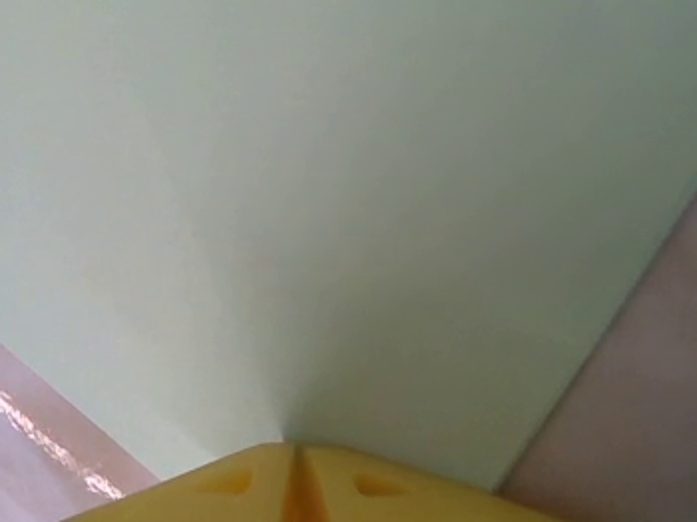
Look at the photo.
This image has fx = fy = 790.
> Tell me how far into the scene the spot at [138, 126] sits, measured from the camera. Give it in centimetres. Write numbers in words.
nine centimetres
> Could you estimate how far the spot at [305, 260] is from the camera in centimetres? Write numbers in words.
eight centimetres
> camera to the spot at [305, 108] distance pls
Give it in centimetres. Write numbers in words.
seven centimetres
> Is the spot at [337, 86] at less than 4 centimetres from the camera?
no
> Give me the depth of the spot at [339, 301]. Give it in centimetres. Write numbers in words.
eight centimetres
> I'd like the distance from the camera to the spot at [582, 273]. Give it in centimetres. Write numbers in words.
seven centimetres
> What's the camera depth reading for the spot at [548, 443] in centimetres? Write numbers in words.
seven centimetres
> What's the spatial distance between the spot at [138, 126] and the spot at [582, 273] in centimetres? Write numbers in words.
five centimetres
